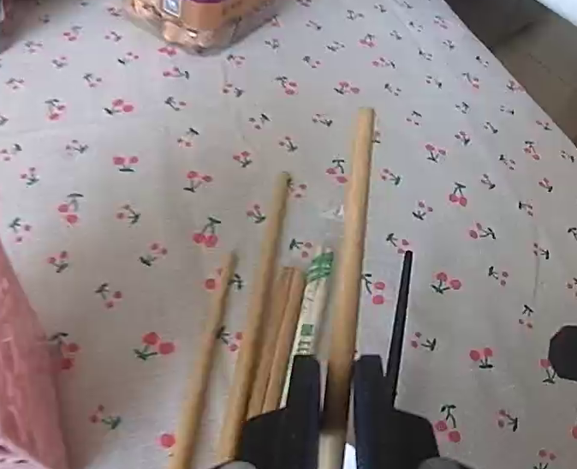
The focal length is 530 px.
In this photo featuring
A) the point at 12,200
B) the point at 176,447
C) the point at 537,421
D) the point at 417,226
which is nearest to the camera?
the point at 176,447

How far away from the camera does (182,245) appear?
10.14 inches

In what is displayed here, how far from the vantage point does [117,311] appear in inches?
9.09

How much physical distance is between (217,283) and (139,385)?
0.06 meters

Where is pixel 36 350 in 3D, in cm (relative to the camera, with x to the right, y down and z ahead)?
(-9.9, 4.4, 18.6)

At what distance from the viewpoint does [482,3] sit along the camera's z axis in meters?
0.76

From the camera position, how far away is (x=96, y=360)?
216mm

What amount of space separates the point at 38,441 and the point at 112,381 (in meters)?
0.06

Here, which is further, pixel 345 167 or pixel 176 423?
pixel 345 167

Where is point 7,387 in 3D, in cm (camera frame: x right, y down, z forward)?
(-8.2, 4.4, 13.3)

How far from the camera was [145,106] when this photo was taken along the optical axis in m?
0.31

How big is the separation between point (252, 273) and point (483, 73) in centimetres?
26.6

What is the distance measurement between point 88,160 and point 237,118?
93mm

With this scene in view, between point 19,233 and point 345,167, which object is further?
point 345,167

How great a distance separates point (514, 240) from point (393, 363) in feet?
0.39

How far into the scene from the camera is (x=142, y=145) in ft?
0.95

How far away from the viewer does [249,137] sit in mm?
307

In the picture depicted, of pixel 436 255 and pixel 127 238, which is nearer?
pixel 127 238

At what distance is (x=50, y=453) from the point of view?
164 mm

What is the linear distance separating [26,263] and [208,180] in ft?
0.35

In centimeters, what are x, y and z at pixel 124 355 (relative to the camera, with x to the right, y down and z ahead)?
(-7.3, 5.2, 22.0)

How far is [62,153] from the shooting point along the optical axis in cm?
27.6

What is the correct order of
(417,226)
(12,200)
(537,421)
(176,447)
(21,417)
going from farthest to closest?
1. (417,226)
2. (12,200)
3. (537,421)
4. (176,447)
5. (21,417)
